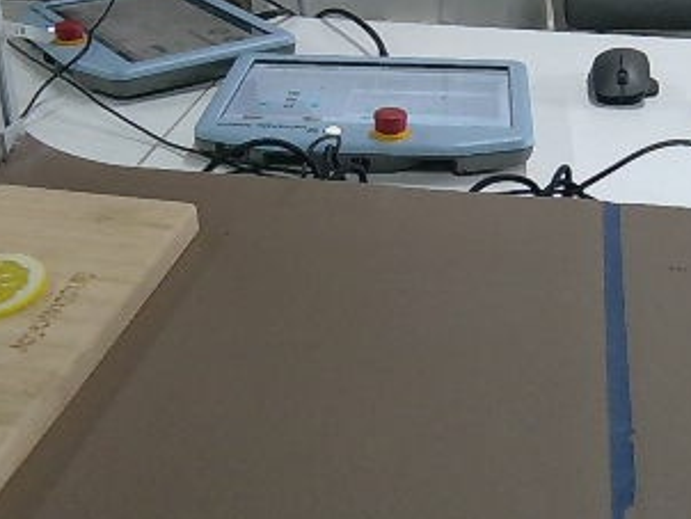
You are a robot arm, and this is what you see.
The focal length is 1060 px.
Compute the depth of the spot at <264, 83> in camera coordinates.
Roughly 1032 millimetres.
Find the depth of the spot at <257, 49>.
Roughly 1116 millimetres.
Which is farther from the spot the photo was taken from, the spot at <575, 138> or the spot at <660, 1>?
The spot at <660, 1>.
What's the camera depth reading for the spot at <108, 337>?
Roughly 497 millimetres.
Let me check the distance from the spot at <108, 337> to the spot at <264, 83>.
Roughly 575 millimetres.
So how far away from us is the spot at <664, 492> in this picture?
Roughly 410 millimetres.
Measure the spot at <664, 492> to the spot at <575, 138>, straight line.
Roughly 610 millimetres.
